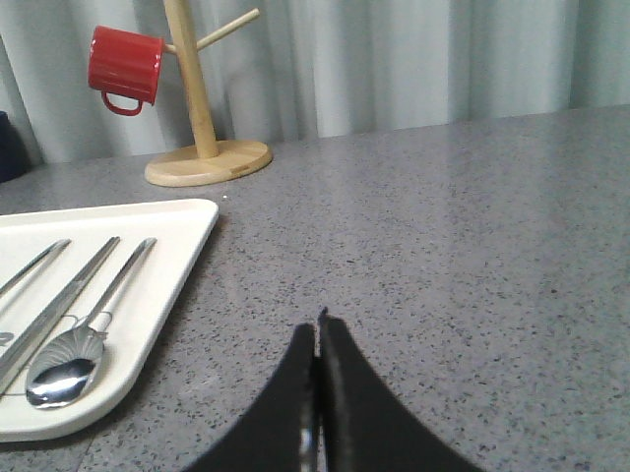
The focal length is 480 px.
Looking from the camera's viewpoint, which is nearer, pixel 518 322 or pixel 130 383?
pixel 130 383

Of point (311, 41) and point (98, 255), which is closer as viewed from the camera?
point (98, 255)

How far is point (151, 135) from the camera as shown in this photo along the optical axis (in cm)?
66.6

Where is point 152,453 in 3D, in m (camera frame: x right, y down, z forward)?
(-0.067, 0.097, 0.206)

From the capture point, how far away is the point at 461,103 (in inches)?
25.28

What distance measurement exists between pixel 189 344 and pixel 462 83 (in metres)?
0.511

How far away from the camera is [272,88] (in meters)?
0.640

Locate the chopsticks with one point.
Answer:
[59, 305]

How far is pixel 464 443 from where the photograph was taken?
194 mm

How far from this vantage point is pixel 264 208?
44.2cm

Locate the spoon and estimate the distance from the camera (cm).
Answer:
[74, 345], 26.0 cm

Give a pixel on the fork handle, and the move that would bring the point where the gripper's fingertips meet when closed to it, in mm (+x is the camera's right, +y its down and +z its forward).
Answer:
(46, 255), offset (-215, -7, 275)

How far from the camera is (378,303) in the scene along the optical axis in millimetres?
287

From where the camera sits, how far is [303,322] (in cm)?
27.9

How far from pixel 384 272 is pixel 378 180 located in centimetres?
17.9

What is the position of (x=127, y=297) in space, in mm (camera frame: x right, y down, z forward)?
(-122, 48, 324)

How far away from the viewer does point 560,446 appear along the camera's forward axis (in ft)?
0.617

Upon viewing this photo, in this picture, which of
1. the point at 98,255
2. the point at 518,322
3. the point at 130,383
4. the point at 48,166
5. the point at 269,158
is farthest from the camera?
the point at 48,166

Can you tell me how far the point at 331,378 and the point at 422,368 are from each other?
161 millimetres

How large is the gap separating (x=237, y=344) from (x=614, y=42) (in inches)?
24.09
